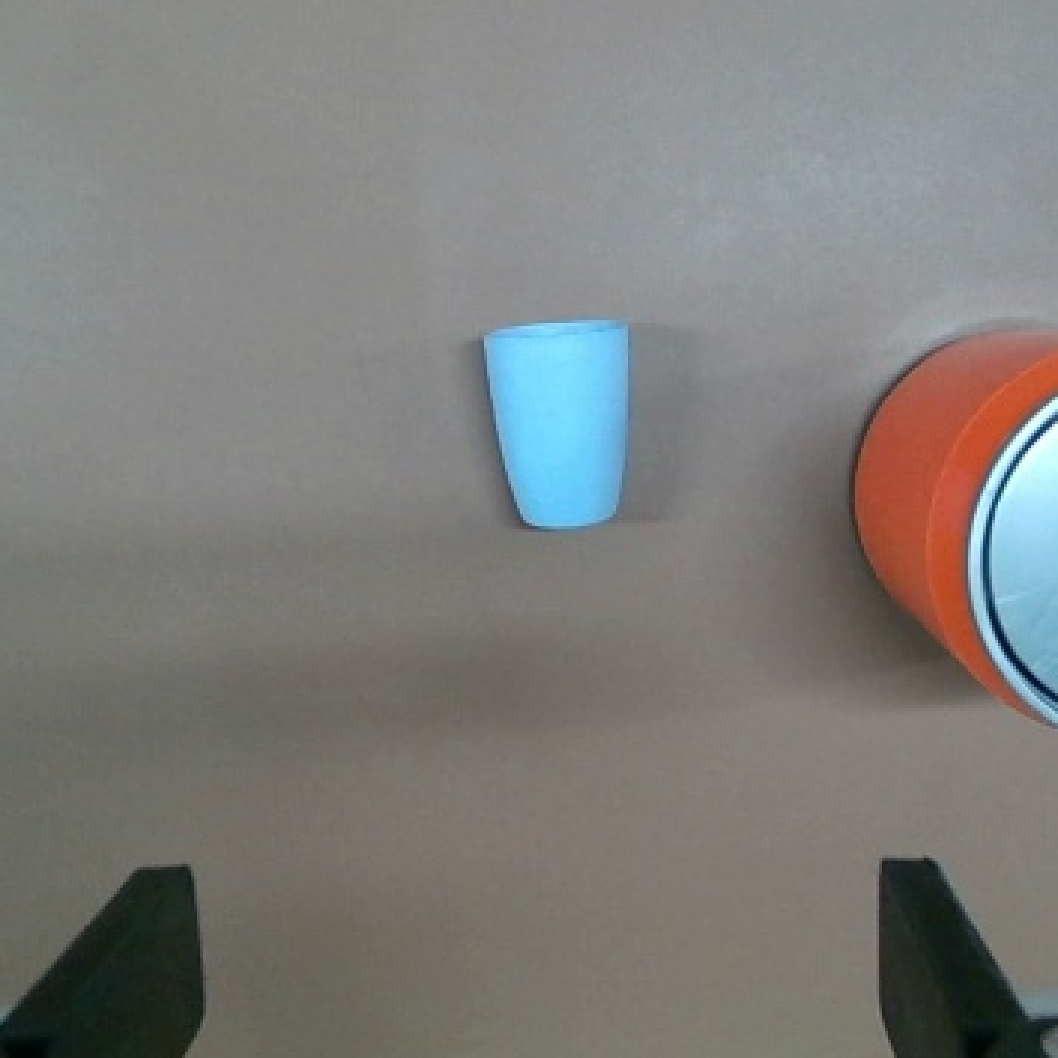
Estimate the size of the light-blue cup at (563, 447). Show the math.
Actual size ≈ 11.1 cm
Edge pixels: (554, 324), (569, 527)
Size in the image = sqrt((569 - 554)^2 + (527 - 324)^2) = 204 px
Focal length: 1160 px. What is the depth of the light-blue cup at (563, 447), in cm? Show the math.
Distance = focal length * actual size / size in the image = 1160 * 11.1 / 204 = 63.1 cm
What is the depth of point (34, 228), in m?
0.665
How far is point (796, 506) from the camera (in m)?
0.676
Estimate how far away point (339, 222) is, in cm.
66.1
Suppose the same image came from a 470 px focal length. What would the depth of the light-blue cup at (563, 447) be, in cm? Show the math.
Distance = focal length * actual size / size in the image = 470 * 11.1 / 204 = 25.6 cm
